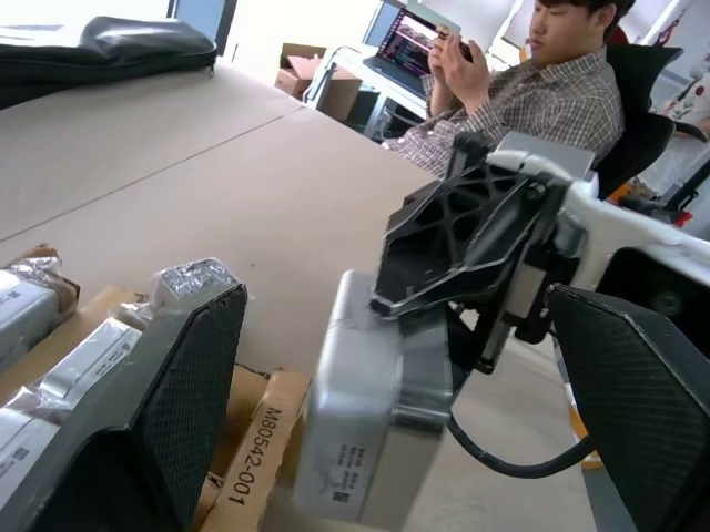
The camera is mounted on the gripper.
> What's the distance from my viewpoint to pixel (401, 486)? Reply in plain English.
Looks like 4.1 inches.
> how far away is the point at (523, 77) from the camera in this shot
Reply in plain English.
Roughly 36.0 inches.
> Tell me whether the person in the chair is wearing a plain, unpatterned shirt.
No, the shirt has a checked pattern.
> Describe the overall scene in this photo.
A robot gripper's dark textured fingers frame a light-coloured table, with a silver-grey box held by another black and white gripper between them. At the left, silver and white boxes, some in clear plastic, sit in and around cardboard packaging, near a black bag farther back. In the background, someone sits in a black chair holding up a phone-like object near an open laptop.
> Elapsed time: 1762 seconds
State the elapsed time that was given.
1762 seconds
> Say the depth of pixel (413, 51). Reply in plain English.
Close to 45.0 inches.
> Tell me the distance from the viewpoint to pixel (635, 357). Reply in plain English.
About 2.7 inches.
